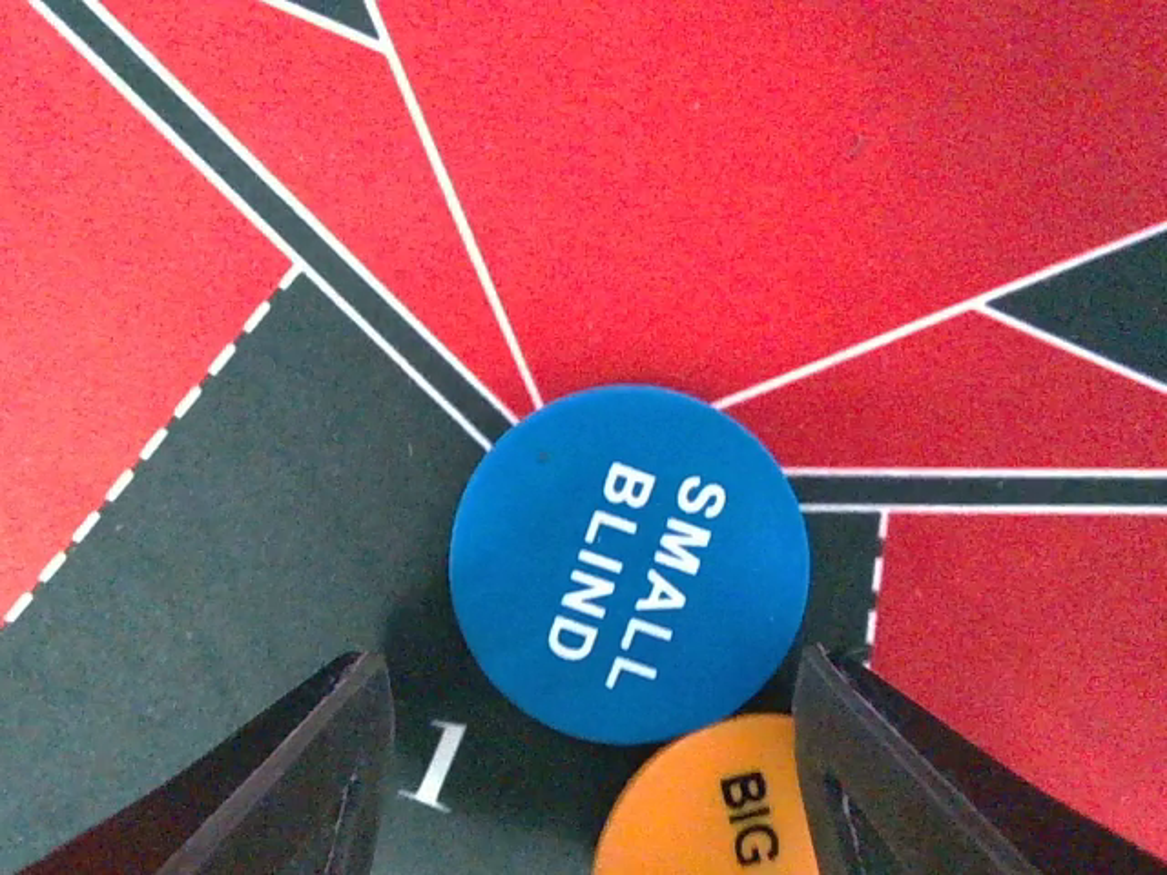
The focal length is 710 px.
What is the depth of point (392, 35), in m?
0.09
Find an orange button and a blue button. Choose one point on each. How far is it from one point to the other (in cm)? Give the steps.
Orange button: pixel (712, 806), depth: about 9.8 cm
Blue button: pixel (629, 556), depth: about 9.4 cm
Difference across the image: about 3.7 cm
Depth difference = 9.8 - 9.4 = 0.4 cm
Distance = sqrt(difference across the image^2 + depth difference^2) = sqrt(3.7^2 + 0.4^2) = 3.7 cm
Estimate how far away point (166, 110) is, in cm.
9.3
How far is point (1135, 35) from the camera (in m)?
0.09
